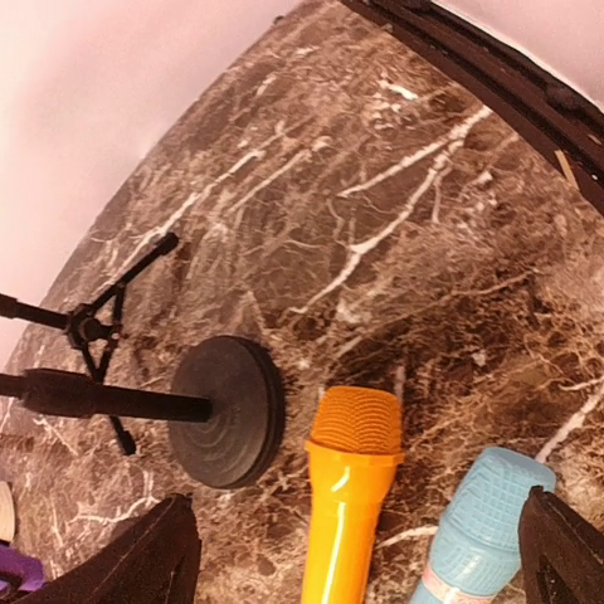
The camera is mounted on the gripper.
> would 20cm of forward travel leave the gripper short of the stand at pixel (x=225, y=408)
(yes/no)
No
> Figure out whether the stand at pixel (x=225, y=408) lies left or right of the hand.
Left, that's it.
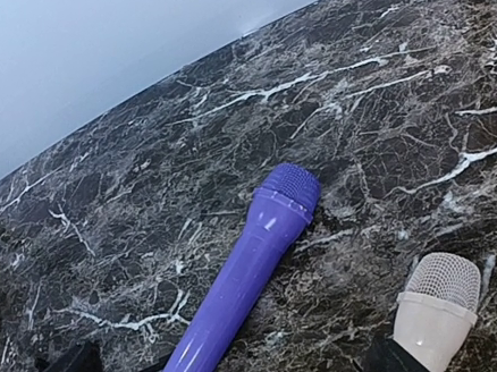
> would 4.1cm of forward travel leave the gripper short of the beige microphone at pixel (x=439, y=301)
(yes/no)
Yes
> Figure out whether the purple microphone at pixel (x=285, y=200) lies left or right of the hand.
Right, that's it.
